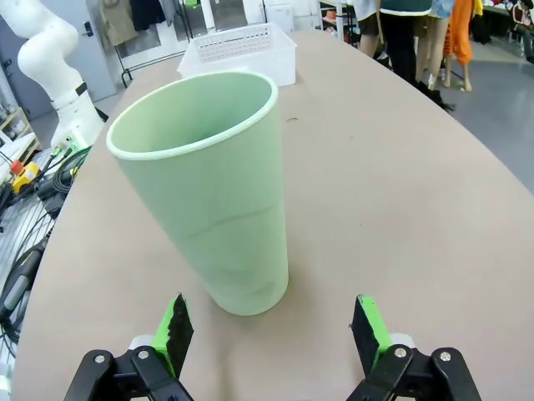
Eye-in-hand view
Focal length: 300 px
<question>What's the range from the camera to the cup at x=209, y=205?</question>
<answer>12.9cm</answer>
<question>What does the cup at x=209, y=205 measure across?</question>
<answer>7.2cm</answer>
